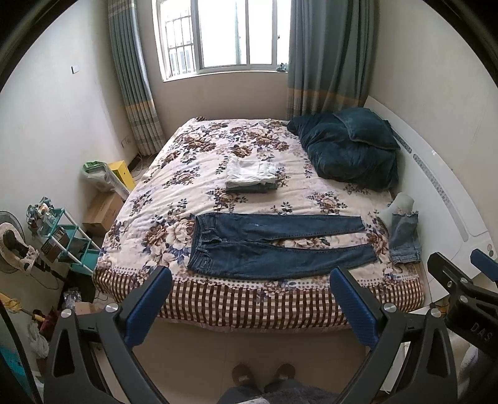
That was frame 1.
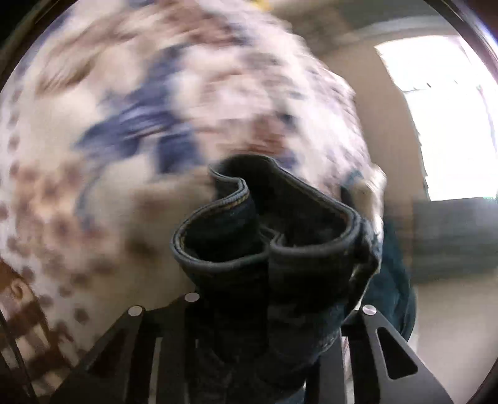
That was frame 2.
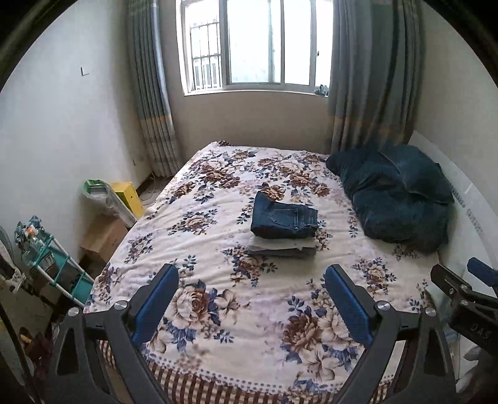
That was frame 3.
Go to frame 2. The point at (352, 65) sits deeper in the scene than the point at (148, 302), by 109.2 centimetres.
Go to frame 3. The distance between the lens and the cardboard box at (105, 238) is 116.4 centimetres.
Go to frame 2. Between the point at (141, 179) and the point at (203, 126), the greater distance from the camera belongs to the point at (203, 126).
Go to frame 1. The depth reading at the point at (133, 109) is 170.0 centimetres.
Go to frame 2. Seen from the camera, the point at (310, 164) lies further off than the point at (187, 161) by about 19.6 centimetres.
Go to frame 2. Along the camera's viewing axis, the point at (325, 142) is 43.2 centimetres out.
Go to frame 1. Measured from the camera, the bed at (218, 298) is 66.8 centimetres away.
